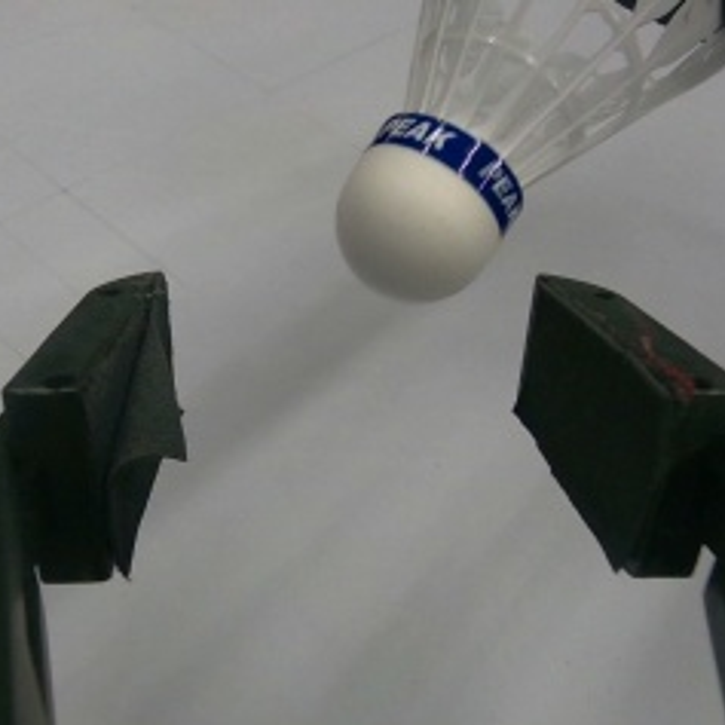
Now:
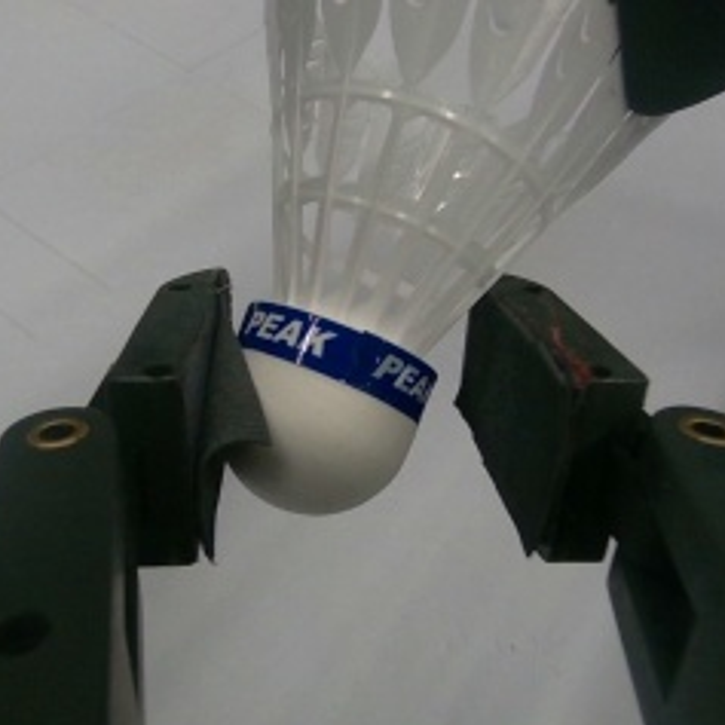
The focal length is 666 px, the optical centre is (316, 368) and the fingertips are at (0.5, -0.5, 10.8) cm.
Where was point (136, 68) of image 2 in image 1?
[218, 86]
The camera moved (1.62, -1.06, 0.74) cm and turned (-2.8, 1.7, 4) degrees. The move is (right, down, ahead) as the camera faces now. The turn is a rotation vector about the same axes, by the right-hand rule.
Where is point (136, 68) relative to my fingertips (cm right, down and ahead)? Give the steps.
Match in image 1: (218, 86)
Lens distortion: small
Without the rotation = (218, 86) rotated by (2.8, -1.7, -4) degrees = (174, 54)
Parallax in x = 174 - 136 = 38 px
Pixels from centre = 174 - 316 = -142 px
Depth = (focal length * move right - pixels from centre * move ahead) / parallax = (666 * 1.62 - (-142) * 0.74) / 38 = (1078.92 - (-105.08)) / 38 = 1184 / 38 = 31.2 cm
Right of the camera = (x - centre x) * depth / focal length = (136 - 316) * 31.2 / 666 = -8.4 cm
Down from the camera = (y - centre y) * depth / focal length = (68 - 368) * 31.2 / 666 = -14.1 cm
From the fingertips = (right, down, depth) - fingertips = (-8.4, -14.1, 31.2) - (0.5, -0.5, 10.8) = (-8.9, -13.6, 20.4) cm
Between the fingers? no
